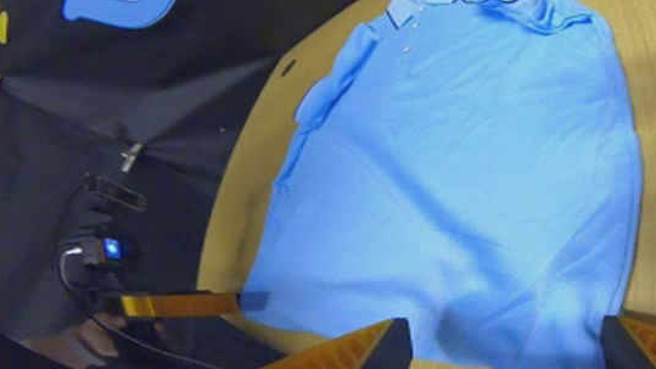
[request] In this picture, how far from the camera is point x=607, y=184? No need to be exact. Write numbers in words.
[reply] Sixteen centimetres.
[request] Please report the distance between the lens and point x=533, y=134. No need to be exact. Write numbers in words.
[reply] Twenty-two centimetres.
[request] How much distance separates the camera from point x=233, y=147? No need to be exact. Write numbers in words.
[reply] One hundred fifteen centimetres.
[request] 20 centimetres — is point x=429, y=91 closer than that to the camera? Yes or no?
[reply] No.
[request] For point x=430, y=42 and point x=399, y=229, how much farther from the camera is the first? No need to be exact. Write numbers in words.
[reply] Seven centimetres.
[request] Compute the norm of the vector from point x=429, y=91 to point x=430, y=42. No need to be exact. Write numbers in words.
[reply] Eight centimetres.
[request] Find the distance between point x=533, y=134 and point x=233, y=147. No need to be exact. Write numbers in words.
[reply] One hundred three centimetres.
